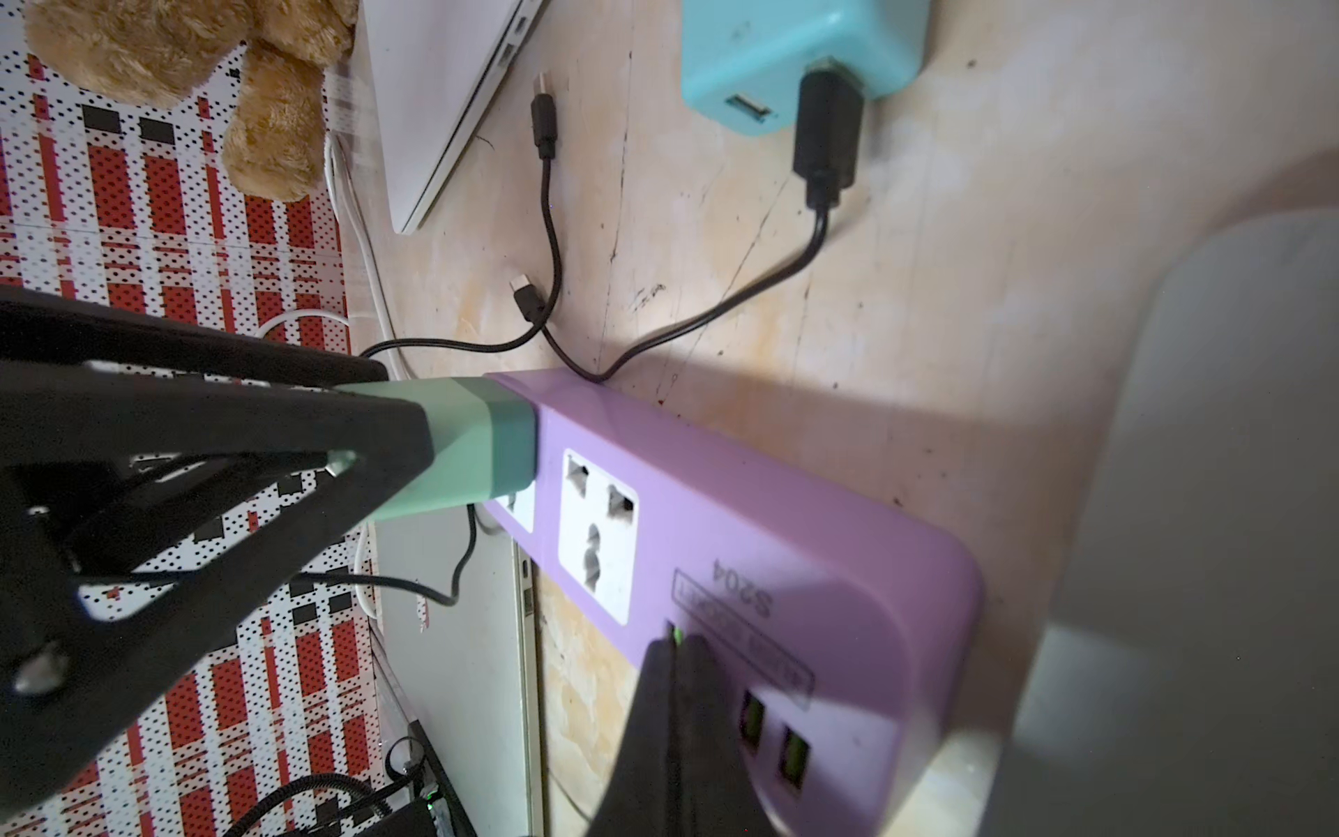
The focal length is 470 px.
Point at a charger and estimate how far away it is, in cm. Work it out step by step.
Pixel: (755, 44)
Opposite edges: (682, 67), (920, 67)
Span in pixels = 920 − 682 = 238 px
Physical span ≈ 4.3 cm
Distance = focal length × physical span ÷ span in pixels = 470 × 4.3 ÷ 238 = 8.5 cm
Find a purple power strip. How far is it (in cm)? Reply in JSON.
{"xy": [830, 594], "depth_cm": 7.4}
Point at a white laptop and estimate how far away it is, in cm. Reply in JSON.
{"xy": [443, 47], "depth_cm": 21.3}
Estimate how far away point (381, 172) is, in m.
0.362
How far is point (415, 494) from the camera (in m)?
0.121
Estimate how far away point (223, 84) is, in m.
0.494
